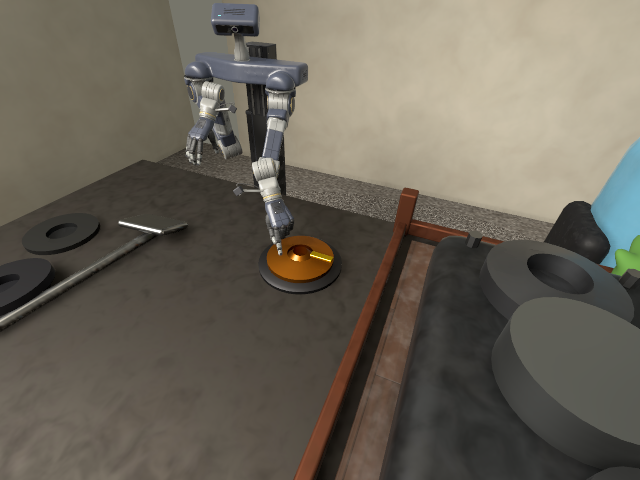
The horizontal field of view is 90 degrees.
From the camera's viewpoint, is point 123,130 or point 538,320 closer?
point 538,320

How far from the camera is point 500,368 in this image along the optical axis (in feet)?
1.849

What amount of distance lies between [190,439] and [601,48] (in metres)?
2.996

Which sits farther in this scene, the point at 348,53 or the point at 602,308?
the point at 348,53

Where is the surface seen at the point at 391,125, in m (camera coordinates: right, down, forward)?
(0.637, -1.020, 2.841)

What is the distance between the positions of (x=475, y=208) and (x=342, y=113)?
1.504m

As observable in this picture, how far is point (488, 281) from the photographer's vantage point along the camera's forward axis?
71.2 centimetres

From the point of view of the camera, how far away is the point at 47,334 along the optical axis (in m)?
0.866

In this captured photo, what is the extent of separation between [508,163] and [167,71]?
3392mm

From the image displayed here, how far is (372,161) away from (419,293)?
2303 millimetres

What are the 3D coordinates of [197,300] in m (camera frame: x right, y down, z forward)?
(-0.374, 0.185, 0.975)

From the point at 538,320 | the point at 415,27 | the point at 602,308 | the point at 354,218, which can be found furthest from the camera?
the point at 415,27

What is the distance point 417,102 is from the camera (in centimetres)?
265.3

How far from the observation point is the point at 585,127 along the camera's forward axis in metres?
2.311

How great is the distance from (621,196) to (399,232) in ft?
4.825

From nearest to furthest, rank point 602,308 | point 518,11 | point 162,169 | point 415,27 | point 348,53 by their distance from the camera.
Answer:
1. point 602,308
2. point 162,169
3. point 518,11
4. point 415,27
5. point 348,53

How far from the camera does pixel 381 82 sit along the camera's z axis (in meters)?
2.675

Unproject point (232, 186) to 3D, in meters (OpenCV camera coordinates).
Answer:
(-0.421, -0.257, 1.534)

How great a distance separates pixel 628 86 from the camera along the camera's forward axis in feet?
6.895

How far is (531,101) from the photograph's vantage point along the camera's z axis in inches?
92.48

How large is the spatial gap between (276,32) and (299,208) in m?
2.185

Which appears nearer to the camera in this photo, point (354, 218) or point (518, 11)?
point (354, 218)

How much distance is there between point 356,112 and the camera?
289.8 centimetres
